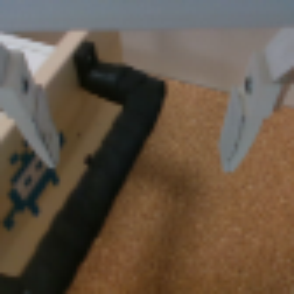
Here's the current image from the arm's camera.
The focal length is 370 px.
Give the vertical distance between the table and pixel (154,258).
0.0 inches.

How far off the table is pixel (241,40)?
2.8 inches.

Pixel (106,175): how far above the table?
6.3 inches.

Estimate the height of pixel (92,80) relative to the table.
6.1 inches.

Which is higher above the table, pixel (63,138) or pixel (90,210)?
Pixel (90,210).

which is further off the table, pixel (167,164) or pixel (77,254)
Pixel (77,254).

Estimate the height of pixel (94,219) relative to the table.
6.1 inches.

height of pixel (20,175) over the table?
5.3 inches.

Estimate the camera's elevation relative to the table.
14.7 inches.

